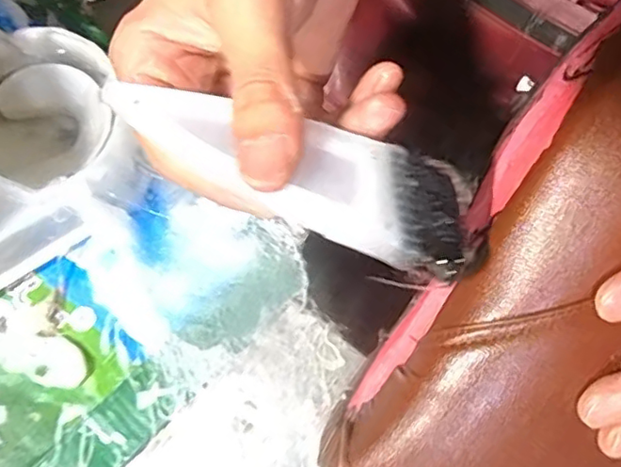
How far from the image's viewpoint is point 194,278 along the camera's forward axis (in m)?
0.313

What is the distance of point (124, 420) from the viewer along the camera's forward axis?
0.299m

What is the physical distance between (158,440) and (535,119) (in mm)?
231

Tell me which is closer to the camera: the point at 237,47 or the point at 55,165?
the point at 237,47

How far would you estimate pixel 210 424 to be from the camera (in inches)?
12.00

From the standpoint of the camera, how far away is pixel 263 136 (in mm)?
197

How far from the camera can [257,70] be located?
0.196m

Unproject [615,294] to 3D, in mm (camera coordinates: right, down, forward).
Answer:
(103, 20, 202)

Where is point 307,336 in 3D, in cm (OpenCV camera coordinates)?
(-0.2, 5.5, 31.7)

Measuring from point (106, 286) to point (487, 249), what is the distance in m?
0.196

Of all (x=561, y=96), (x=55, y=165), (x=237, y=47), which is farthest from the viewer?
(x=55, y=165)

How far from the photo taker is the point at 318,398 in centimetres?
31.3

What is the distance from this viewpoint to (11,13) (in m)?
0.362

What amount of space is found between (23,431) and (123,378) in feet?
0.177

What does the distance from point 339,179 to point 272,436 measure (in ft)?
0.519

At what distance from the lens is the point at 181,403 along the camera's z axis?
11.82 inches

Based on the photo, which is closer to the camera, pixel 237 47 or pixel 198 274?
pixel 237 47

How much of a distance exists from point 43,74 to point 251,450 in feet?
0.716

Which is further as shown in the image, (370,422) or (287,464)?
(287,464)

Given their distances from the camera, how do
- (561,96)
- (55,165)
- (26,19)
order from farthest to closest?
(26,19), (55,165), (561,96)

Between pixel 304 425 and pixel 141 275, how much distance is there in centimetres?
11.5

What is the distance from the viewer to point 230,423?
0.306 m

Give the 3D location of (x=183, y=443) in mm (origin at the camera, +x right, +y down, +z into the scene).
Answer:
(-64, 106, 302)
